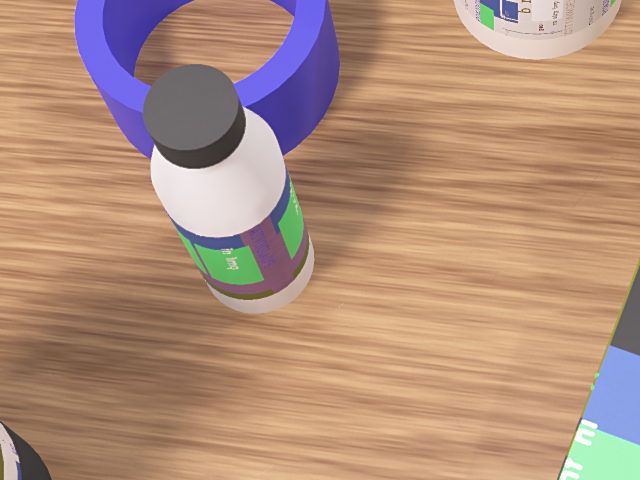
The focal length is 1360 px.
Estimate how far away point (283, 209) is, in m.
0.46
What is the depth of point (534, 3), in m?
0.51
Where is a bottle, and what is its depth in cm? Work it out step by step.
Pixel: (227, 190)
Edge pixels: (167, 213), (284, 163)
Span in the image = sqrt((284 - 167)^2 + (213 - 163)^2) = 127 px
Physical span ≈ 4.2 cm
Distance from the camera = focal length * physical span / span in the image = 1360 * 4.2 / 127 = 45.0 cm
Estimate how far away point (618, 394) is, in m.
0.42
